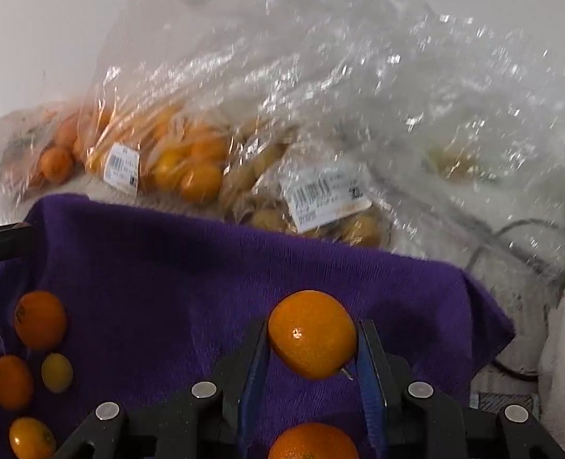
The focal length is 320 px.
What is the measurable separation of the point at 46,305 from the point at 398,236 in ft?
0.76

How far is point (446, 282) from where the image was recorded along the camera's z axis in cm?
14.7

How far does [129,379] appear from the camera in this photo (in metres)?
0.16

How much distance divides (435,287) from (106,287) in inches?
8.29

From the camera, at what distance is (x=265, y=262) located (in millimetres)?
181

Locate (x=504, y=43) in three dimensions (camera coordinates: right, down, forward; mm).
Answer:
(136, -122, 144)

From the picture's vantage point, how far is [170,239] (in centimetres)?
19.7

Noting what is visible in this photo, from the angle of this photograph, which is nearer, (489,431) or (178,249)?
(489,431)

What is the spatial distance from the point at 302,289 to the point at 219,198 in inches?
4.08

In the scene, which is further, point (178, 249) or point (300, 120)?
point (300, 120)

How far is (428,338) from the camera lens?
141 millimetres

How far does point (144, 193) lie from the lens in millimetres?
250

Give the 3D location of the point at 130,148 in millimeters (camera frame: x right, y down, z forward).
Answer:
(-134, -72, 256)

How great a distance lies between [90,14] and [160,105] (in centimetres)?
16.2

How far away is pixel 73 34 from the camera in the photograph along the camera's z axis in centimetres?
26.9

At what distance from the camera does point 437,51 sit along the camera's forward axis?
16.6 cm

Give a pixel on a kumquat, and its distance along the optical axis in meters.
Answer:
(312, 333), 0.100 meters

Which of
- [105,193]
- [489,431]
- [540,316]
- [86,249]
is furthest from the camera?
[105,193]
